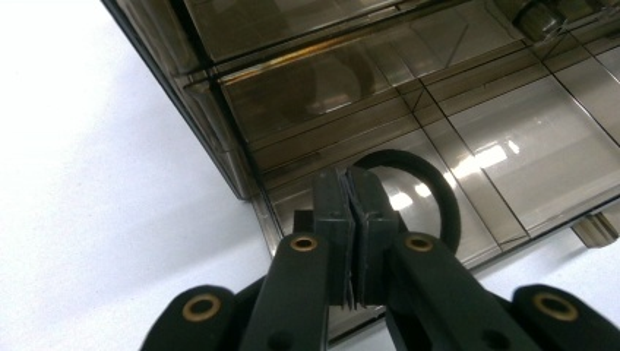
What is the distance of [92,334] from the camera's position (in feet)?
0.37

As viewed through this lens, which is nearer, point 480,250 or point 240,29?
point 240,29

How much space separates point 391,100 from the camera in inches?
5.31

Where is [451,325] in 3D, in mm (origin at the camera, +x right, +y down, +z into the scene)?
(22, 24, 50)

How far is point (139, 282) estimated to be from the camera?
118mm

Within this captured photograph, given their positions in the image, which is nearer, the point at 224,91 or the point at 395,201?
the point at 224,91

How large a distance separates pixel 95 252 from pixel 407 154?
0.13 m

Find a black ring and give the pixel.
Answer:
(432,190)

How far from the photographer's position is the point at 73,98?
152 mm

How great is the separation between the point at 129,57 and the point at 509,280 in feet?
0.65

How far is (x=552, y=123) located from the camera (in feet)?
0.46

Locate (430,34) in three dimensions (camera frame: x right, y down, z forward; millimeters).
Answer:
(33, -39, 87)

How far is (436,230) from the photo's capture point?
0.12m

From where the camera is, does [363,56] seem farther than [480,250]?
No

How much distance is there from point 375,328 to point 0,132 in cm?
18.4

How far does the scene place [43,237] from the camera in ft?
0.41

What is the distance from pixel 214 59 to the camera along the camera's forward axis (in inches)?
2.54

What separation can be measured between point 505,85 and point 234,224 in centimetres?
13.8
